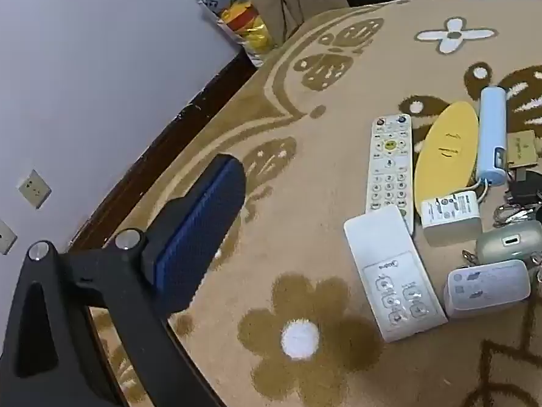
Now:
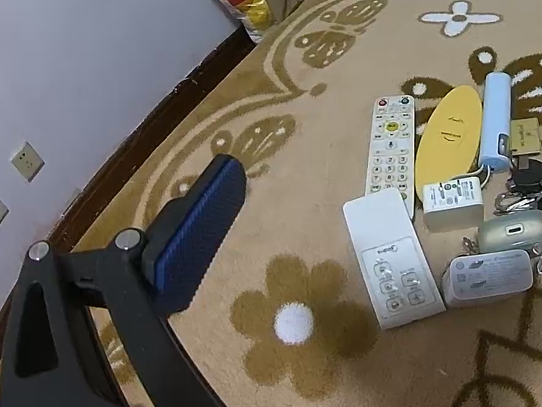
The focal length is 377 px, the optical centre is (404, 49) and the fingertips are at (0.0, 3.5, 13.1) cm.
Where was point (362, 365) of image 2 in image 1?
[368, 378]
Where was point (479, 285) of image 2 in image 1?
[477, 296]
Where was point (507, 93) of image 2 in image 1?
[502, 107]
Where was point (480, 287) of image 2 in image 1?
[478, 298]
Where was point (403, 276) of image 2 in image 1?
[404, 290]
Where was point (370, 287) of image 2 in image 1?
[372, 302]
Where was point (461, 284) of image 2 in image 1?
[460, 296]
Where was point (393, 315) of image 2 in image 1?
[396, 328]
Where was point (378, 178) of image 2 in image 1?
[377, 196]
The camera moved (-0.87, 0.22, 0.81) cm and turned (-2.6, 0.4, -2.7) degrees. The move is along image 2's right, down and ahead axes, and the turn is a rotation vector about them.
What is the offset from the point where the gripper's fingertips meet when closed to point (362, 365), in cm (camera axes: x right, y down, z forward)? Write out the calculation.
Match in image 1: (368, 378)
Lens distortion: too large to triangulate
Estimated depth ~ 19.4 cm
Right of the camera ~ -3.0 cm
Down from the camera ~ 22.3 cm
From the fingertips = (right, down, depth) - fingertips = (-3.0, 22.3, 19.4) - (0.0, 3.5, 13.1) = (-3.0, 18.8, 6.3) cm
Between the fingers? no
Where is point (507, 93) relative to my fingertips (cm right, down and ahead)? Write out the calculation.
Match in image 1: (502, 107)
Lens distortion: small
With the camera's turn undone = (502, 107) rotated by (2.6, -0.4, 2.7) degrees = (496, 94)
Disparity in x = 496 - 507 = -11 px
Pixels from centre = 496 - 404 = 92 px
Depth = (focal length * move right - pixels from centre * move ahead) / disparity = (377 * (-0.87) - 92 * 0.81) / (-11) = (-327.99 - 74.52) / (-11) = -402.51 / (-11) = 36.6 cm
Right of the camera ~ 10.3 cm
Down from the camera ~ 4.4 cm
From the fingertips = (right, down, depth) - fingertips = (10.3, 4.4, 36.6) - (0.0, 3.5, 13.1) = (10.3, 0.9, 23.5) cm
Between the fingers? no
